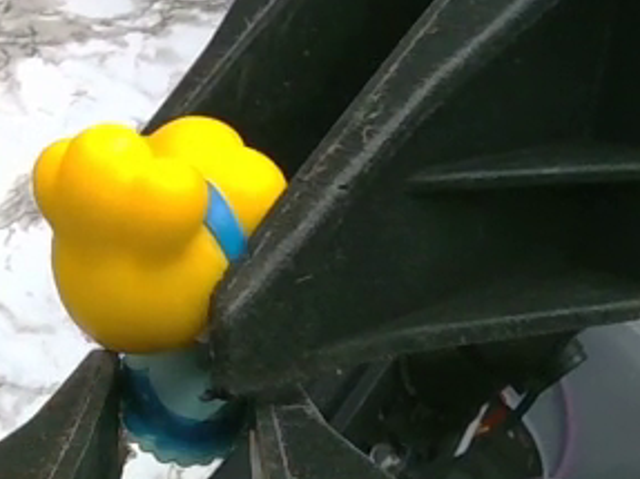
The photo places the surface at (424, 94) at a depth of 11cm.
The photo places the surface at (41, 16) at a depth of 68cm.
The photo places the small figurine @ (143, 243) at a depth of 10cm.
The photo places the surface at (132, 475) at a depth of 47cm.
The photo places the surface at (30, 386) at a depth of 47cm.
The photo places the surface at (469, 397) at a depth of 59cm.
